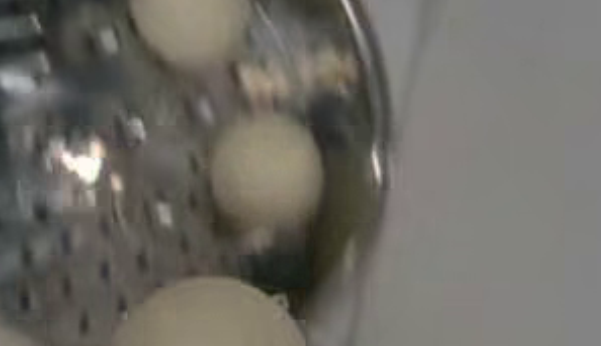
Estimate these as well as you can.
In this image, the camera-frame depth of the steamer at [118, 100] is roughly 394 mm.
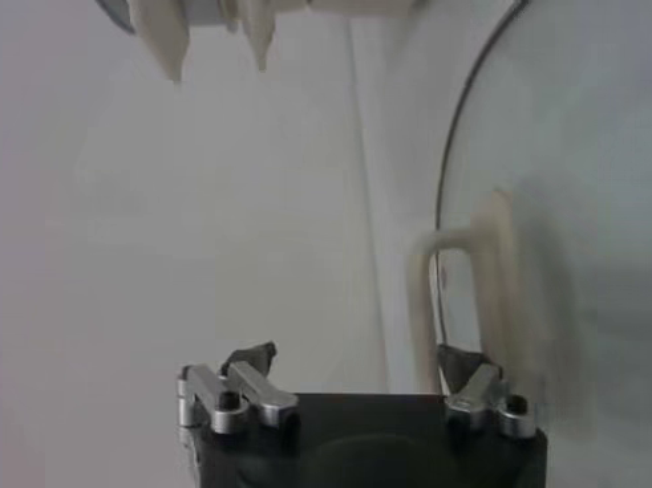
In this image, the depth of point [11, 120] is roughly 558 mm.
